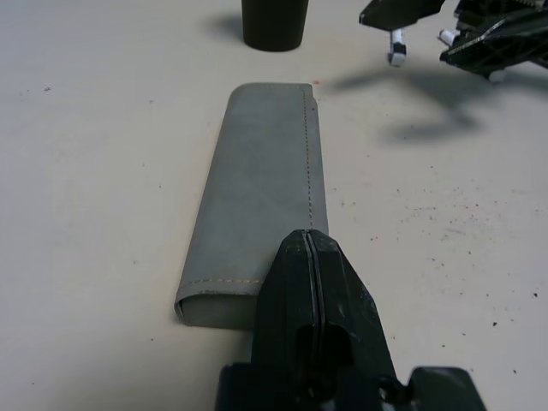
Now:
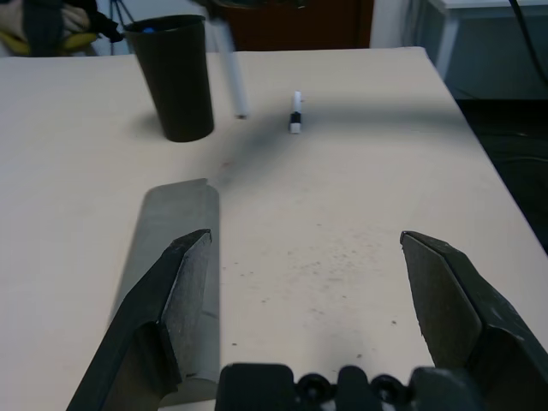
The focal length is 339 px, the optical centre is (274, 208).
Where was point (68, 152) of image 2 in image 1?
[134, 38]
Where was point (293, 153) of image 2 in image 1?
[394, 87]
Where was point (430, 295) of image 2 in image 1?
on the gripper
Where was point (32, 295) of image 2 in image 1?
[95, 176]
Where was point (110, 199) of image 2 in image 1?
[182, 94]
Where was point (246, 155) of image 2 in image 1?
[339, 78]
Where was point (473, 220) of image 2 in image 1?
out of view
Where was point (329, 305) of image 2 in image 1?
[452, 257]
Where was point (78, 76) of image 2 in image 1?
out of view
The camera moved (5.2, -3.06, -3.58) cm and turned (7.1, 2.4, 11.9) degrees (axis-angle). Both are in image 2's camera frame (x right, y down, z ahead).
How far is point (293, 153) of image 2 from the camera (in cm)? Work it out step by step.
Same point in image 1: (394, 87)
Lens distortion: small
Without the rotation = (394, 87) rotated by (-7.1, -2.4, -11.9) degrees = (352, 114)
Shift in x = 352 - 293 = 59 px
Pixels from centre = 352 - 274 = 78 px
Depth = (focal length × move right - pixels from centre × move ahead) / shift = (339 × 5.2 - 78 × (-3.58)) / 59 = (1762.8 - (-279.24)) / 59 = 2042.04 / 59 = 34.6 cm
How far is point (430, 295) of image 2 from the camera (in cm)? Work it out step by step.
Same point in image 1: it moves with the camera, so can't triangulate
Depth by eye ≈ 9.7 cm
